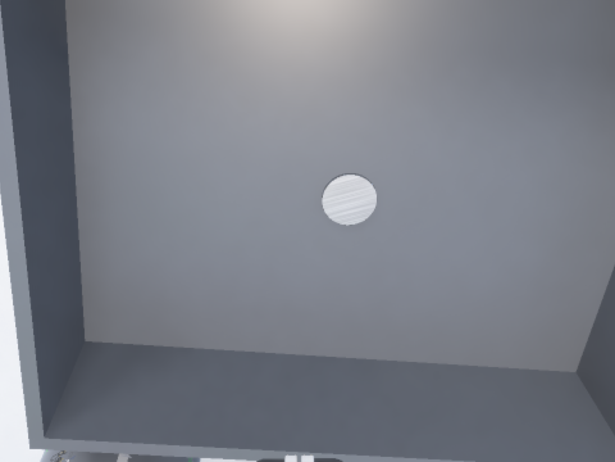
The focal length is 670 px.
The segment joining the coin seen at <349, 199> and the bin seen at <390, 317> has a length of 64 millimetres.
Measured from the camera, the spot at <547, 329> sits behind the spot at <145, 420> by 47 millimetres.
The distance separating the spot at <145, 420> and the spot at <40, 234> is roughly 87 millimetres.
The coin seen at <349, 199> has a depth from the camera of 275 millimetres.
